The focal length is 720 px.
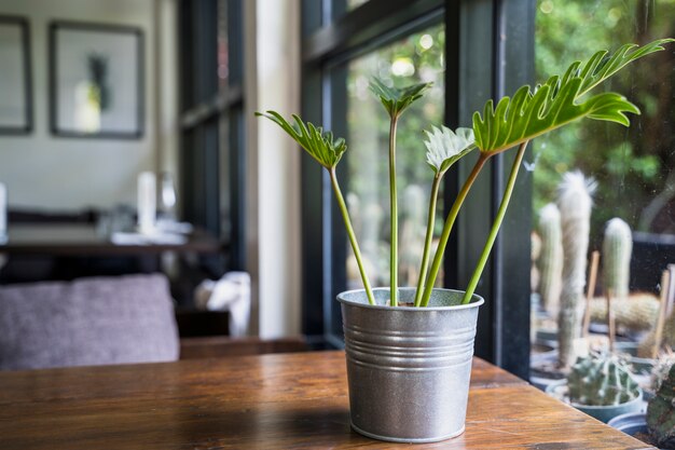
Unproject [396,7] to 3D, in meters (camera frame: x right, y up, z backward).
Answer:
(0.14, 0.52, -1.73)

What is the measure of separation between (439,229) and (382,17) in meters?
0.55

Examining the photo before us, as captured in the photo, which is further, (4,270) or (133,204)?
(133,204)

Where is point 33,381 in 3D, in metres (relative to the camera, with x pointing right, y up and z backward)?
(-0.46, -0.24, -1.10)

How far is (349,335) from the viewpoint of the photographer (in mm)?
873

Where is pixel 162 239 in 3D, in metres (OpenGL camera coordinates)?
(-0.85, -0.07, -3.50)

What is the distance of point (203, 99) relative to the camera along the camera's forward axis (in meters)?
5.21

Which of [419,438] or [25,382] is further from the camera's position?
[25,382]

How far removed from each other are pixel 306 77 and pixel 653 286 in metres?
1.61

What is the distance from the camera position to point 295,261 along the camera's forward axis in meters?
2.58

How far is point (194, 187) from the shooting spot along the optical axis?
5.73 m

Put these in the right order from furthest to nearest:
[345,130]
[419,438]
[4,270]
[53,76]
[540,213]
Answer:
[53,76], [4,270], [345,130], [540,213], [419,438]

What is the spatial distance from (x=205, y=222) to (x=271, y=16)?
9.36ft

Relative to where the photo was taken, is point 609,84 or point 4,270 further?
point 4,270

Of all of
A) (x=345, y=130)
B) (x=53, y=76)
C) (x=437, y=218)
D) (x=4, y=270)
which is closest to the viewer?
(x=437, y=218)

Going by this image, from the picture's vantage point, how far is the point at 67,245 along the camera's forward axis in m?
3.21

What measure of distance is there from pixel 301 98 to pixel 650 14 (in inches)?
60.6

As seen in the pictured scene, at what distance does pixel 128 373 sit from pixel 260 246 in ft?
4.60

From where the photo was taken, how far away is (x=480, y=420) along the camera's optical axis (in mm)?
922

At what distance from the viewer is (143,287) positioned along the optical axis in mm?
1789

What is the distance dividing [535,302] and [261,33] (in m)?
1.53

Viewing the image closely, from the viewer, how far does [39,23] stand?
6258 mm

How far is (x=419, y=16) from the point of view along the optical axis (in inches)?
65.7
